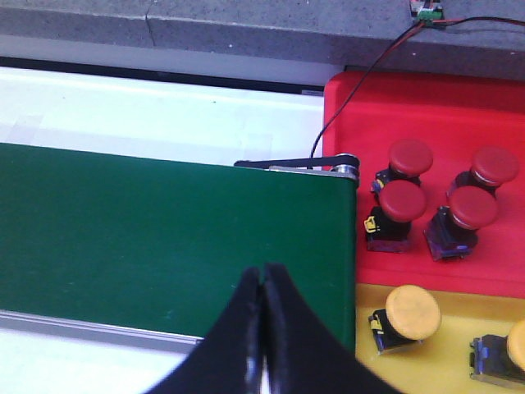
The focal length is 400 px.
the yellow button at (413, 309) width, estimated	3.6 centimetres
